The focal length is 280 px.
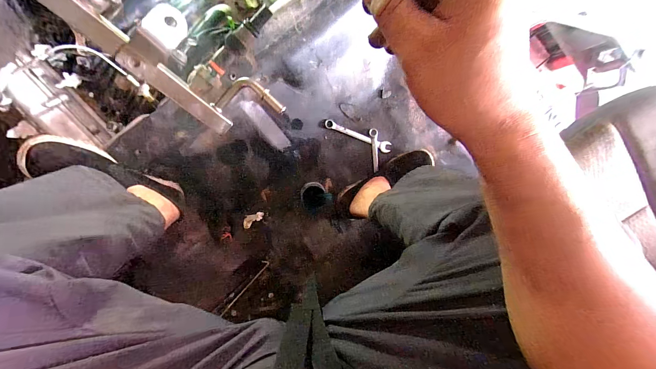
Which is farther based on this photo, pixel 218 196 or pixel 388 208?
pixel 218 196

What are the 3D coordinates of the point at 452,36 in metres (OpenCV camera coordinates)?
(0.066, -0.078, 0.151)

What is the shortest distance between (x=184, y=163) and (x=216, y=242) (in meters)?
0.213

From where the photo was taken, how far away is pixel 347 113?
0.699 metres

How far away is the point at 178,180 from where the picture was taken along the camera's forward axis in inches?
23.73

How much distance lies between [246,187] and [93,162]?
286 mm

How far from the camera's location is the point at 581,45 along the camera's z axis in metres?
1.083

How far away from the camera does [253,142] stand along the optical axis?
0.638 metres

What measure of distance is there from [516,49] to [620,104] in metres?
1.165

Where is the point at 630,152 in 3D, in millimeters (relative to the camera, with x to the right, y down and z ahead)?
(479, -50, 452)

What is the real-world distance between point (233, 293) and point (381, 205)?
1.461 ft

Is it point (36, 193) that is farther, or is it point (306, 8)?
point (306, 8)

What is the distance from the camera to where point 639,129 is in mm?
481

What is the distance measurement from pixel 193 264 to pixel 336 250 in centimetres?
34.9

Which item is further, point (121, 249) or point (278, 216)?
point (278, 216)

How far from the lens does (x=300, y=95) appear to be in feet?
2.114

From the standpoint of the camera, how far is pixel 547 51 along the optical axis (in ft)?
4.058

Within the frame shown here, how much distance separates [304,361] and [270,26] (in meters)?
0.548

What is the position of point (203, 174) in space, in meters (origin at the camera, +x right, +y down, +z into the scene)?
(-0.270, -0.021, 0.620)

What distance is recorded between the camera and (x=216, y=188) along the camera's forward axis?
25.47 inches

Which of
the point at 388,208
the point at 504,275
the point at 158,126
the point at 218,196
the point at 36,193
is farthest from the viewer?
the point at 218,196

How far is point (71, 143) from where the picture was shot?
0.468 meters

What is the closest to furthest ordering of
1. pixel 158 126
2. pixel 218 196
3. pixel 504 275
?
pixel 504 275 < pixel 158 126 < pixel 218 196
